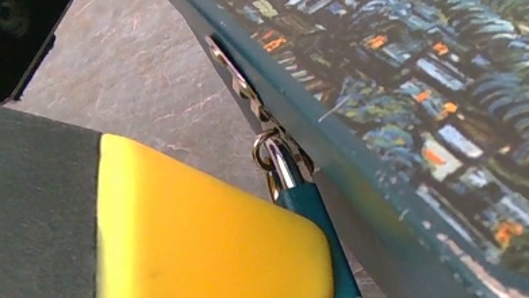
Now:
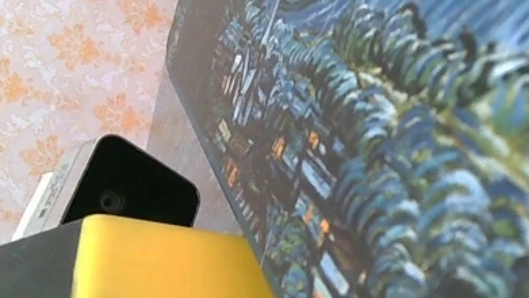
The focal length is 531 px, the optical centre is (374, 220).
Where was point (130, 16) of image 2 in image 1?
out of view
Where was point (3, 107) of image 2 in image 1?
out of view
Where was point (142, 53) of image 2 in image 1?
out of view
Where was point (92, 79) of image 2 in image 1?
out of view
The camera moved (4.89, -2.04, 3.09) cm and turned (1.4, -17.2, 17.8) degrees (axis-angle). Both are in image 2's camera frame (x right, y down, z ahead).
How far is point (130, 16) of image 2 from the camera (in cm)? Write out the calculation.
Same point in image 1: out of view, so can't triangulate
Depth by eye ≈ 66.7 cm
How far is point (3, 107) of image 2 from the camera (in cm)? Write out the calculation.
Same point in image 1: out of view, so can't triangulate
Depth by eye ≈ 58.9 cm
